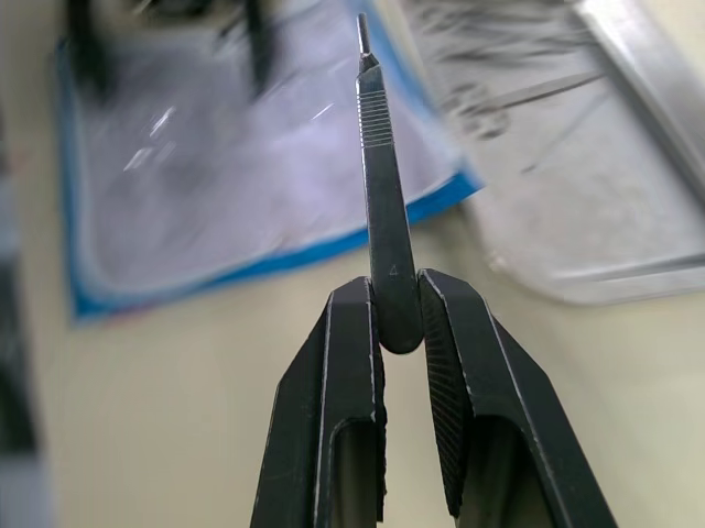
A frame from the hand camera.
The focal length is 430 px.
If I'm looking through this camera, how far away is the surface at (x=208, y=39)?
About 0.256 metres

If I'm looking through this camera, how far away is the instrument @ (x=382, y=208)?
About 0.111 metres

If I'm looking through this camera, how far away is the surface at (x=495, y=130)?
About 0.281 metres

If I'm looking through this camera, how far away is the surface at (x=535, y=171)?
About 0.270 metres

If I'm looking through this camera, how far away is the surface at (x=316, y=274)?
About 0.204 metres

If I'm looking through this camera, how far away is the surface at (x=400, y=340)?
About 0.088 metres

